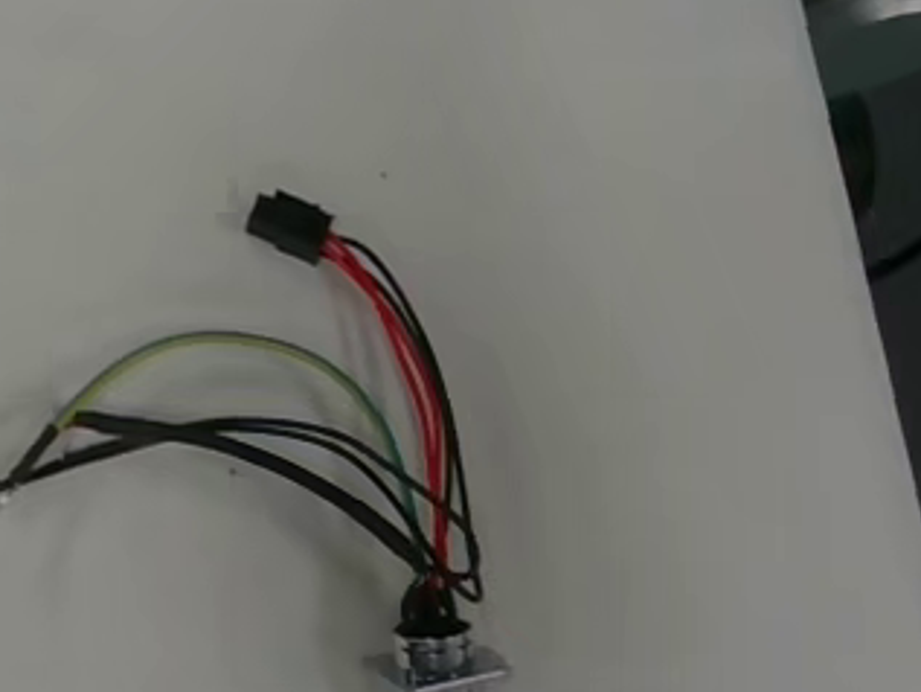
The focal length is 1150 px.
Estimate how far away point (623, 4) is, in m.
0.406
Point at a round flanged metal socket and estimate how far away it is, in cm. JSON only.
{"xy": [443, 673], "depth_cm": 30.0}
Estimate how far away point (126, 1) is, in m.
0.369
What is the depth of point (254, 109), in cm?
36.6
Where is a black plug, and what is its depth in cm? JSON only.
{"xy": [289, 219], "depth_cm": 34.8}
